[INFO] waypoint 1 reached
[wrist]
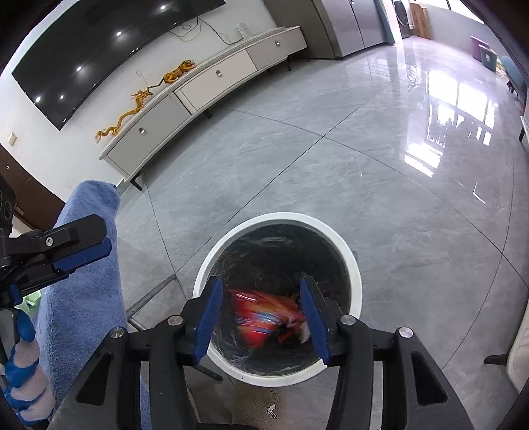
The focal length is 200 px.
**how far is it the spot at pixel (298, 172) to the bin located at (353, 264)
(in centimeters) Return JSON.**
{"answer_cm": 52.4}

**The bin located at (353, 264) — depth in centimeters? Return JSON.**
{"answer_cm": 22.5}

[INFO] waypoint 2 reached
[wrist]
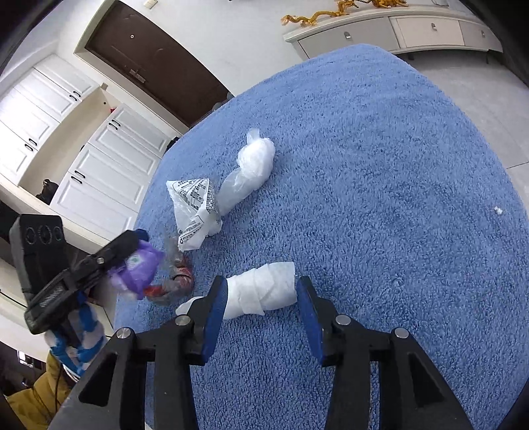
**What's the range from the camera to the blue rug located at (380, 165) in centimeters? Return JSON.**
{"answer_cm": 12.7}

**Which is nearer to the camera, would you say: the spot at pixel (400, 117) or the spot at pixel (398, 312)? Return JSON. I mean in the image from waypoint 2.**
{"answer": "spot at pixel (398, 312)"}

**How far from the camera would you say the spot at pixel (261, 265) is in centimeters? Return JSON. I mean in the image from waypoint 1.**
{"answer_cm": 38.7}

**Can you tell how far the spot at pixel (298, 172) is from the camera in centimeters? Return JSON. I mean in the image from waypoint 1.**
{"answer_cm": 68.9}

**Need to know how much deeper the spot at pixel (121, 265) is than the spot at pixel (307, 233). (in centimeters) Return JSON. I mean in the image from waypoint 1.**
{"answer_cm": 61.3}

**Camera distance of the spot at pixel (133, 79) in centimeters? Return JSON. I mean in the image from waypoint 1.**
{"answer_cm": 92.2}

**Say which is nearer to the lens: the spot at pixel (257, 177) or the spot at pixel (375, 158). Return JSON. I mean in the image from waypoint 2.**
{"answer": "spot at pixel (375, 158)"}

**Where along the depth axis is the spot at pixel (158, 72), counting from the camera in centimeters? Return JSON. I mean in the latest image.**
{"answer_cm": 149.5}

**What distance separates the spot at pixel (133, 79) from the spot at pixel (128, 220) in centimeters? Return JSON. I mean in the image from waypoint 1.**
{"answer_cm": 102.2}

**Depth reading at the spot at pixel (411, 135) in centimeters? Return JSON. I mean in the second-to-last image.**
{"answer_cm": 55.8}

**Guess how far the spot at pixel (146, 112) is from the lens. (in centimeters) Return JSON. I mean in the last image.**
{"answer_cm": 174.7}

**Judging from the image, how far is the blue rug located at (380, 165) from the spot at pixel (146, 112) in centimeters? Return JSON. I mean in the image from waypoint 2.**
{"answer_cm": 249.2}

